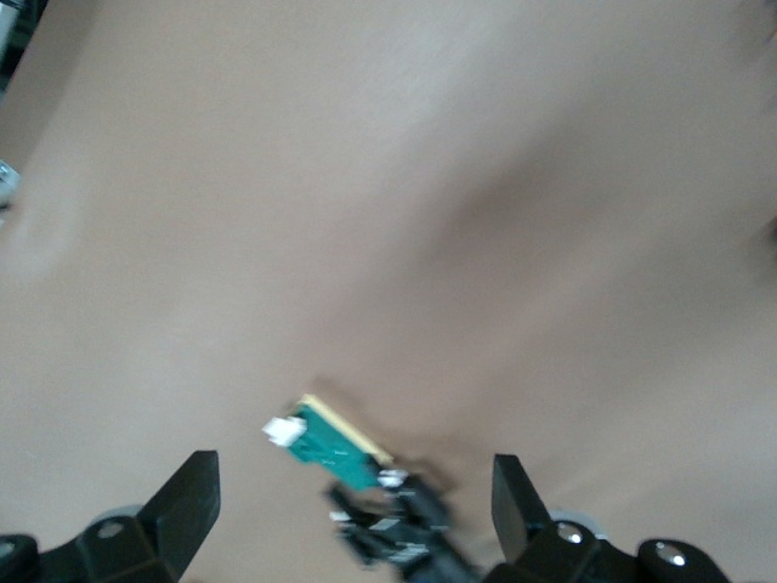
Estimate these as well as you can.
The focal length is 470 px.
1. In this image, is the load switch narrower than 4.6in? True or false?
true
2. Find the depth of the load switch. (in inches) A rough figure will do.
approx. 19in
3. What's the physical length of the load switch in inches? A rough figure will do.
approx. 5in
